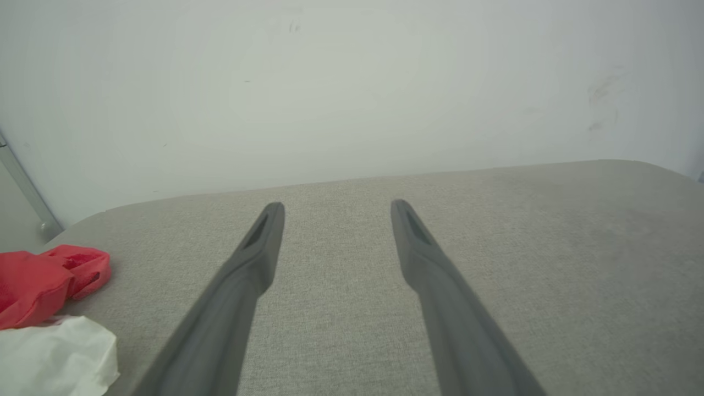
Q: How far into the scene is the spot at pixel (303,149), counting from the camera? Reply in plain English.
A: Along the camera's viewing axis, the spot at pixel (303,149) is 0.630 metres out.
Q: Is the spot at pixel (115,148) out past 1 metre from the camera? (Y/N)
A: N
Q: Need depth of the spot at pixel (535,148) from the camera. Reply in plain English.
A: In this image, the depth of the spot at pixel (535,148) is roughly 0.696 metres.
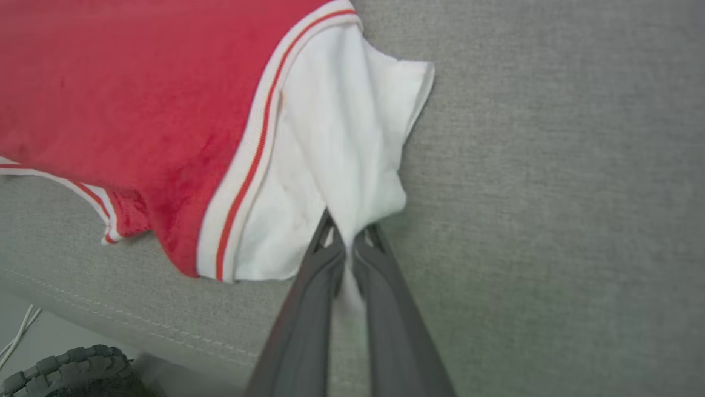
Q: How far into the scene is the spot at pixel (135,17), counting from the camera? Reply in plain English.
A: Along the camera's viewing axis, the spot at pixel (135,17) is 0.184 metres out.
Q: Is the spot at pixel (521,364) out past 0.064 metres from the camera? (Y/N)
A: Y
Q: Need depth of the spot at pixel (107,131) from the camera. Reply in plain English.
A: In this image, the depth of the spot at pixel (107,131) is roughly 0.162 metres.
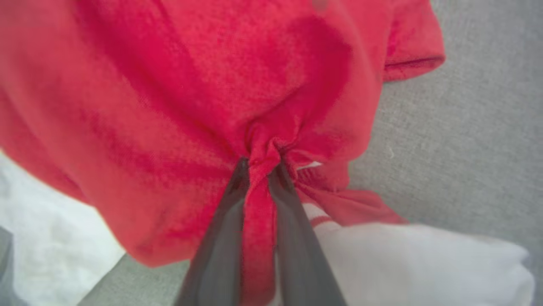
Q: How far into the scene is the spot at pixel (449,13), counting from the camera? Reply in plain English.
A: Along the camera's viewing axis, the spot at pixel (449,13) is 0.129 metres out.
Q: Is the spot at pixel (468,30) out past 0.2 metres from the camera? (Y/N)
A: N
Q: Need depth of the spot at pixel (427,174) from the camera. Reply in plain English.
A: In this image, the depth of the spot at pixel (427,174) is roughly 0.118 metres.
